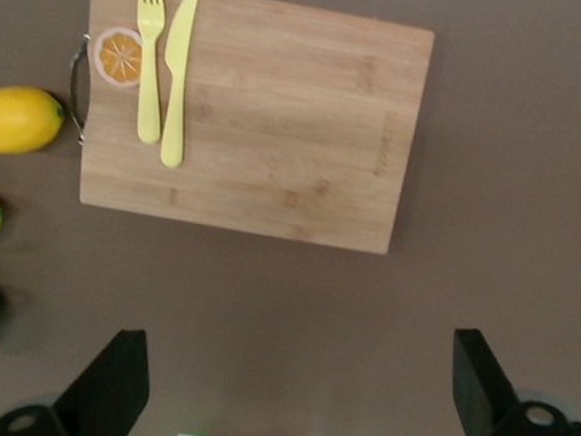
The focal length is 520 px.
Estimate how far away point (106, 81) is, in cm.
50.9
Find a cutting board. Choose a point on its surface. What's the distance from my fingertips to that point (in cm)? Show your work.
Where the fingertips would meet: pixel (301, 340), depth: about 16.4 cm
Cutting board: pixel (290, 138), depth: about 52.3 cm
Ahead = object depth - fingertip depth = 52.3 - 16.4 = 35.9 cm
Right of the fingertips: about -3.4 cm
Down from the fingertips: about -6.7 cm
Distance = sqrt(ahead^2 + right^2 + down^2) = sqrt(35.9^2 + (-3.4)^2 + (-6.7)^2) = 36.7 cm
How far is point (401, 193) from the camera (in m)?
0.551
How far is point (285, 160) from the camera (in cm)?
52.9
